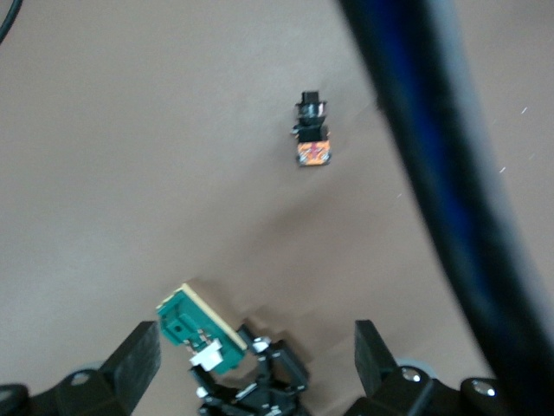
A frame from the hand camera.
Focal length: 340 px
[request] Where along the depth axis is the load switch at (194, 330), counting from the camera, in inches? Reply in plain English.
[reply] The distance from the camera to the load switch at (194, 330) is 15.4 in.
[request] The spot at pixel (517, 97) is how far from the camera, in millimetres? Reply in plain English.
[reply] From where the picture was taken, the spot at pixel (517, 97) is about 362 mm away.
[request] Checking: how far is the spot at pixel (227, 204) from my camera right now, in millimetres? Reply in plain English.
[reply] The camera is separated from the spot at pixel (227, 204) by 399 mm.
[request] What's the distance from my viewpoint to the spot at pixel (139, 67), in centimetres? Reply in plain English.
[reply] The camera sees the spot at pixel (139, 67) at a depth of 36.5 cm.
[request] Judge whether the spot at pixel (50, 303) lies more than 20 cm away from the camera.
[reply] yep
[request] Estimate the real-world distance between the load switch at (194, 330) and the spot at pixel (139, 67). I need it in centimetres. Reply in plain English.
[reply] The direct distance between the load switch at (194, 330) and the spot at pixel (139, 67) works out to 30.4 cm.
